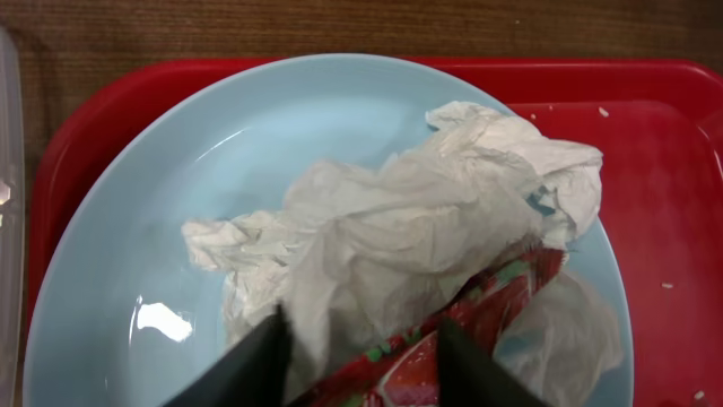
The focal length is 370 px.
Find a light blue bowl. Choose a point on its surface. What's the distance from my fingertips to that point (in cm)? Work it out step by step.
Where the fingertips would meet: pixel (358, 335), depth: about 9.5 cm
Light blue bowl: pixel (127, 329), depth: about 10.9 cm
Ahead = object depth - fingertip depth = 10.9 - 9.5 = 1.4 cm
Right of the fingertips: about -7.0 cm
Down from the fingertips: about 0.4 cm
Straight-line distance = sqrt(ahead^2 + right^2 + down^2) = sqrt(1.4^2 + (-7.0)^2 + 0.4^2) = 7.1 cm
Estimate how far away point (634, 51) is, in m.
0.191
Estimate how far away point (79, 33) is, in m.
0.136
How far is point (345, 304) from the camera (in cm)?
9.2
